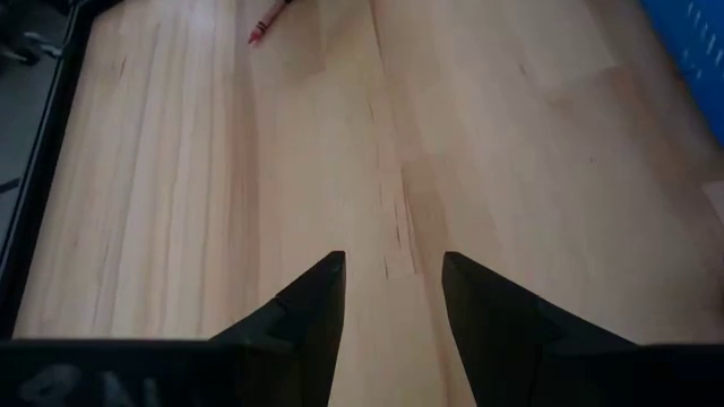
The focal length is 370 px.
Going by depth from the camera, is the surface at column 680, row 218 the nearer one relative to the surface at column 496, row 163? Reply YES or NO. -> YES
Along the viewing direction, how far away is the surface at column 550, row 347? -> around 5.7 cm
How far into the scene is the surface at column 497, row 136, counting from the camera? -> around 21.7 cm
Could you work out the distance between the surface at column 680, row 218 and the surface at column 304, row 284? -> around 18.2 cm
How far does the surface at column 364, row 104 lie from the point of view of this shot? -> around 26.4 cm
